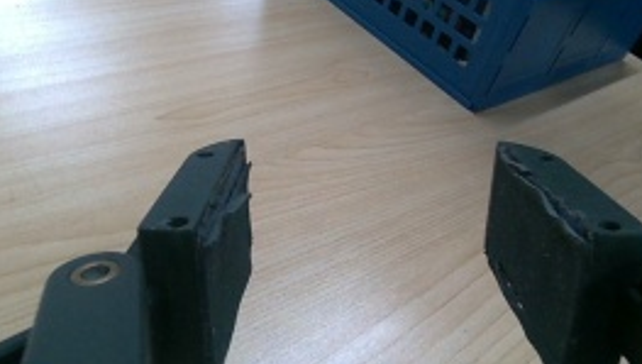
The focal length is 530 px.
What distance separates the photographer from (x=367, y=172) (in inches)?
11.74

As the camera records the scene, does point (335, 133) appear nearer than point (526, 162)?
No

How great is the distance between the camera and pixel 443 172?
12.38 inches

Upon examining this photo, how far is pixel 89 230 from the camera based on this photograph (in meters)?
0.228

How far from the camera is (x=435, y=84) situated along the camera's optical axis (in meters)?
0.388

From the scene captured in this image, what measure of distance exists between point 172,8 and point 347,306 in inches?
10.16

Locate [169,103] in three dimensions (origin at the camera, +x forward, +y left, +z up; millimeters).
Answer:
(301, 85, 44)

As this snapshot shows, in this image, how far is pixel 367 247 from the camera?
258mm

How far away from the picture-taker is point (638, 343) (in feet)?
0.243

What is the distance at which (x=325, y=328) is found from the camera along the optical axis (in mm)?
220

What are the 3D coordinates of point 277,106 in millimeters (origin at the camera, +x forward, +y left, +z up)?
(324, 26, 46)

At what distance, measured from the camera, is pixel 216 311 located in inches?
3.27

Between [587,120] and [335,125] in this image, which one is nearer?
[335,125]

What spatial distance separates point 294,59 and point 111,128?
0.139 meters

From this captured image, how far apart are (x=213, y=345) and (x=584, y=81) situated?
0.457 metres

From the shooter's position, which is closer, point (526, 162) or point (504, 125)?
point (526, 162)

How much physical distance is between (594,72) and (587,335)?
0.464 m
